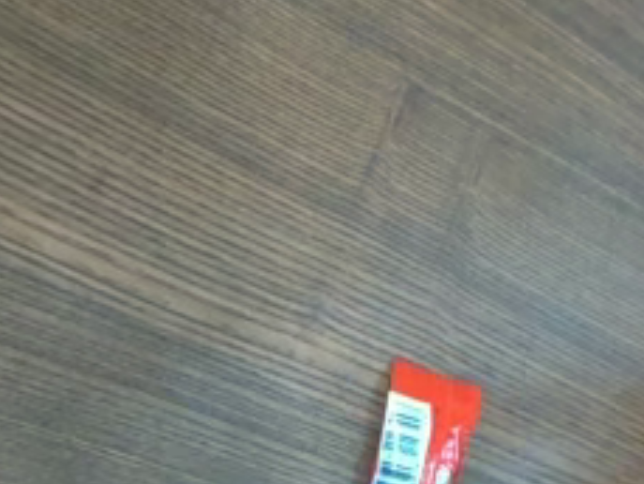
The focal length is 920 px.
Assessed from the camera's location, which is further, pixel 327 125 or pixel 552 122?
pixel 552 122

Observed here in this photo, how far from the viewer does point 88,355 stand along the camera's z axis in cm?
23.7

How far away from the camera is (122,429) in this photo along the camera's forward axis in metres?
0.243

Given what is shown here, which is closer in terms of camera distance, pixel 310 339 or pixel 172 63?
pixel 172 63

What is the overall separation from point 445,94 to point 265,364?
105mm

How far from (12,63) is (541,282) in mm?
188

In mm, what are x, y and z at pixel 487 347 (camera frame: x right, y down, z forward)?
(53, 34, 306)

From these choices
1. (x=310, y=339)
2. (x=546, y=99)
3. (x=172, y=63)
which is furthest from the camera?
(x=546, y=99)

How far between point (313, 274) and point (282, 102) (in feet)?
0.168

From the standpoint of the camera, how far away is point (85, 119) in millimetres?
235

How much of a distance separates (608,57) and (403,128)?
9.6cm

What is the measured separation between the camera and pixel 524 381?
1.031ft

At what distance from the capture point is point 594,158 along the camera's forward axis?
1.085 ft

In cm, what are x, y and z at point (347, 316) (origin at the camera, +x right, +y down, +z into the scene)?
(0.7, 2.2, 27.8)

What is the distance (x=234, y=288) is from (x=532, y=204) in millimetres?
115

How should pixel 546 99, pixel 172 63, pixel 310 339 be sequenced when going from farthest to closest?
pixel 546 99, pixel 310 339, pixel 172 63

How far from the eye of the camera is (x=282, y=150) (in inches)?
10.46

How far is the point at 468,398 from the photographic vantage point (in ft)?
0.983

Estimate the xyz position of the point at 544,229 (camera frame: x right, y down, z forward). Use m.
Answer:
(0.075, -0.005, 0.318)

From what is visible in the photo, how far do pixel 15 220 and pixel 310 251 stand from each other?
0.087 m

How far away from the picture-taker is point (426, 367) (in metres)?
0.293

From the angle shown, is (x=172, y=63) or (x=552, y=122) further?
(x=552, y=122)

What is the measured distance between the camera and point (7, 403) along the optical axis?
8.94 inches
